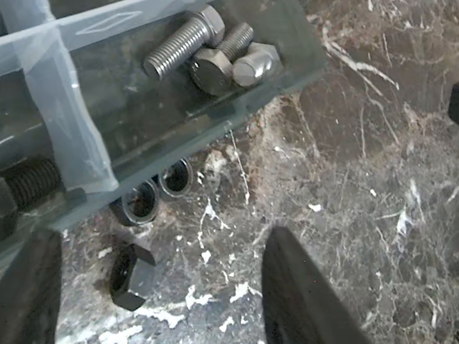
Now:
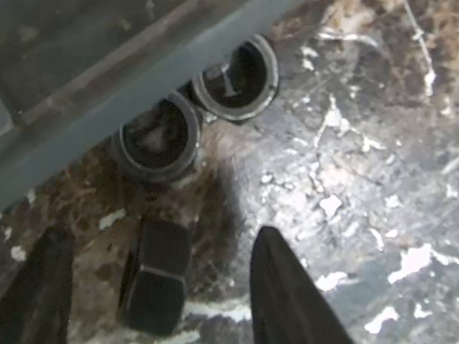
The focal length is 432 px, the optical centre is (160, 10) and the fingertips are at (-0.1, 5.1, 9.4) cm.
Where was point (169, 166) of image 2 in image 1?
[146, 217]
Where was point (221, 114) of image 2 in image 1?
[169, 194]
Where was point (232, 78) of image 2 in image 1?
[168, 181]
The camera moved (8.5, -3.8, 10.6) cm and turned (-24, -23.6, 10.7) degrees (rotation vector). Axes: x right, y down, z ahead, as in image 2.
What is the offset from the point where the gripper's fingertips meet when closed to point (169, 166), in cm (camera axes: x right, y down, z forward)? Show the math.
Same point in image 1: (146, 217)
Lens distortion: small
Corrected for the turn = (146, 217) rotated by (24, 23.6, -10.7) degrees = (348, 11)
Parallax in x = 348 - 169 = 179 px
Pixels from centre = 348 - 160 = 188 px
Depth = (focal length * move right - pixels from centre * move ahead) / parallax = (432 * 8.5 - 188 * 10.6) / 179 = (3672 - 1992.8) / 179 = 1679.2 / 179 = 9.4 cm
Right of the camera ~ 0.2 cm
Down from the camera ~ 3.2 cm
From the fingertips = (right, down, depth) - fingertips = (0.2, 3.2, 9.4) - (-0.1, 5.1, 9.4) = (0.3, -1.9, 0.0) cm
Between the fingers? maybe
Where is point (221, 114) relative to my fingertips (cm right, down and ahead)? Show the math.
Same point in image 1: (169, 194)
Lens distortion: small
Corrected for the turn = (169, 194) rotated by (24, 23.6, -10.7) degrees = (371, -12)
Parallax in x = 371 - 221 = 150 px
Pixels from centre = 371 - 160 = 211 px
Depth = (focal length * move right - pixels from centre * move ahead) / parallax = (432 * 8.5 - 211 * 10.6) / 150 = (3672 - 2236.6) / 150 = 1435.4 / 150 = 9.6 cm
Right of the camera ~ 1.3 cm
Down from the camera ~ 2.1 cm
From the fingertips = (right, down, depth) - fingertips = (1.3, 2.1, 9.6) - (-0.1, 5.1, 9.4) = (1.4, -3.0, 0.2) cm
Between the fingers? no
